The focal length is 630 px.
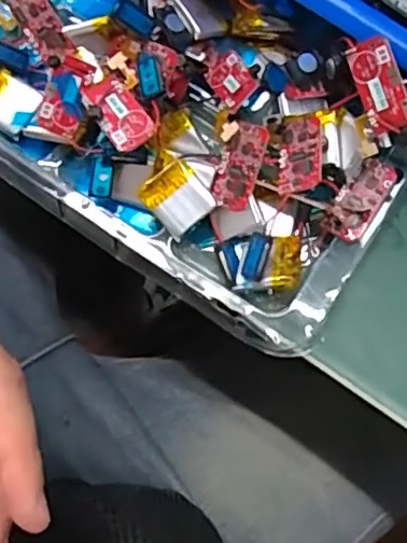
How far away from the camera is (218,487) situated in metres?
0.394

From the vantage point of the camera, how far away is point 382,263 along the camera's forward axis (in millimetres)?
214

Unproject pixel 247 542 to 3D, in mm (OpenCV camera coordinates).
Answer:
(26, 148, 386)

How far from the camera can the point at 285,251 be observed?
0.666 feet

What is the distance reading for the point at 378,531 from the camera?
0.417 metres

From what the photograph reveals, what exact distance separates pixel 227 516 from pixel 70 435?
0.101m

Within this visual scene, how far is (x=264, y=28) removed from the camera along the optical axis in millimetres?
206

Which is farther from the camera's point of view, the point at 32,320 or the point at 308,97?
the point at 32,320

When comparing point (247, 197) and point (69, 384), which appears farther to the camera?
point (69, 384)

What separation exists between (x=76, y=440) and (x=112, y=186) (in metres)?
0.217

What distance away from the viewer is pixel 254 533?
0.386 metres

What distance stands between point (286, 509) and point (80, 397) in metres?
0.137

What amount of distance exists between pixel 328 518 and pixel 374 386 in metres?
0.207

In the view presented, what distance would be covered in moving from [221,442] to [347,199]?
23.6 cm

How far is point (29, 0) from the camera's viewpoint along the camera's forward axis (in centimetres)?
21.3

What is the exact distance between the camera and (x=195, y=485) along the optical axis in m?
0.395

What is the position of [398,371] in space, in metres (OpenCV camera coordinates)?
(0.064, 0.031, 0.210)

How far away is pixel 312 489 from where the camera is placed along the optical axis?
0.388 meters

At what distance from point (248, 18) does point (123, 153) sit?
0.062 meters

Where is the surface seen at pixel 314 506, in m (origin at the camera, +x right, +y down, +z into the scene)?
(0.065, 0.130, 0.386)

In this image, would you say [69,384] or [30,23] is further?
[69,384]
